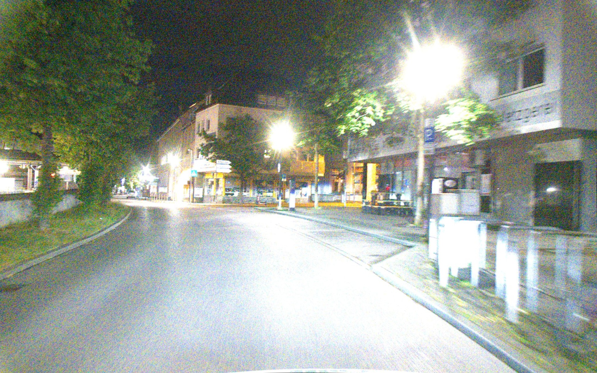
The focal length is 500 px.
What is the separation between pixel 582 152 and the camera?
16.1 metres

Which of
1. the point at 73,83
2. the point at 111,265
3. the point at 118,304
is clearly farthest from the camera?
the point at 73,83

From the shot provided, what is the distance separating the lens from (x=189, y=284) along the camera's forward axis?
7.90m

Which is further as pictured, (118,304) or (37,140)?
(37,140)

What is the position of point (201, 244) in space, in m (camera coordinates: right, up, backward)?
(-2.72, -1.55, -13.42)

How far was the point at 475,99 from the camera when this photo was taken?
16.5m

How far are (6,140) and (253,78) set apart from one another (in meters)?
43.2

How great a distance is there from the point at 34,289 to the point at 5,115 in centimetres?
785

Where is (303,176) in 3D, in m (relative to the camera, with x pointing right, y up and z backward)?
(-0.05, 0.77, -55.39)

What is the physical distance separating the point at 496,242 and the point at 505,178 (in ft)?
23.4

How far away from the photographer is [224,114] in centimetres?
5101

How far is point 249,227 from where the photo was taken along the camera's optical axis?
19.2 meters

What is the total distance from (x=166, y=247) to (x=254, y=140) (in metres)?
33.0

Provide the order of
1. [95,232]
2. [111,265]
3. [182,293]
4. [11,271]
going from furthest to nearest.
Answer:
1. [95,232]
2. [111,265]
3. [11,271]
4. [182,293]

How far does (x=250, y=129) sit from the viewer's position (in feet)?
164

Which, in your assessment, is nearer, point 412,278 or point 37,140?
point 412,278

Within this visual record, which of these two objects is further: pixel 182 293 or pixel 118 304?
pixel 182 293

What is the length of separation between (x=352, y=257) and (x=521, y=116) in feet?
32.3

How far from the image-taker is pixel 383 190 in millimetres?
30873

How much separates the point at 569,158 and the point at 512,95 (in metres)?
3.05

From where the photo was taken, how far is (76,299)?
6737 mm

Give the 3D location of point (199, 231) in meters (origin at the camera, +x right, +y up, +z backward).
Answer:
(-3.62, -1.58, -17.48)

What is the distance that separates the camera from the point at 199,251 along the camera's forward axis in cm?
1197
